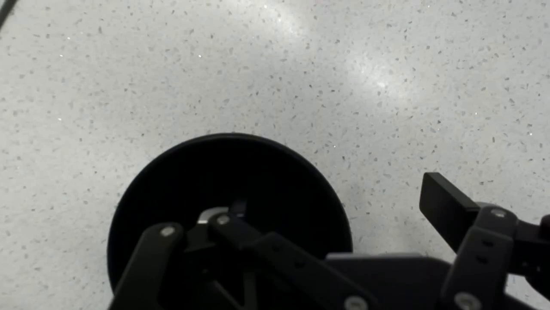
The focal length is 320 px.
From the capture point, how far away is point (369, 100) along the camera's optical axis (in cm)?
21.4

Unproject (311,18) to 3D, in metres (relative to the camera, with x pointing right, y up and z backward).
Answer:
(0.023, 0.092, -0.213)

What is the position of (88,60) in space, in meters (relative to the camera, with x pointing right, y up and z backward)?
(-0.126, 0.064, -0.211)

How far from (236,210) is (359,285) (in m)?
0.062

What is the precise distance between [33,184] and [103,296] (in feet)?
0.290

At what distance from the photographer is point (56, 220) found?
0.210m

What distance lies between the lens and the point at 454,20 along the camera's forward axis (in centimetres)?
21.4

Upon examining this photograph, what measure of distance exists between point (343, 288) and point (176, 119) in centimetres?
17.1

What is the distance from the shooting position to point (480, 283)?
0.243 ft

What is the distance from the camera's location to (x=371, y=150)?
21.4 cm

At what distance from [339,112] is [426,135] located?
0.202ft

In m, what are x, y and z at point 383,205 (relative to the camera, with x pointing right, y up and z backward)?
(0.072, -0.034, -0.215)

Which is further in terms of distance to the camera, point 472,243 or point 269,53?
point 269,53

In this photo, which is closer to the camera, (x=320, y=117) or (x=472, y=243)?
(x=472, y=243)

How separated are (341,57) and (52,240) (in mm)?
229

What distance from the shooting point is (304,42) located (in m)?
0.213

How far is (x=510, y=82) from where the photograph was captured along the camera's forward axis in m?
0.214

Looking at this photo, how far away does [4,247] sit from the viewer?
20.9 cm

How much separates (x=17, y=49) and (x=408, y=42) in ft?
0.861

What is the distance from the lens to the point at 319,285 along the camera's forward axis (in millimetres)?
75
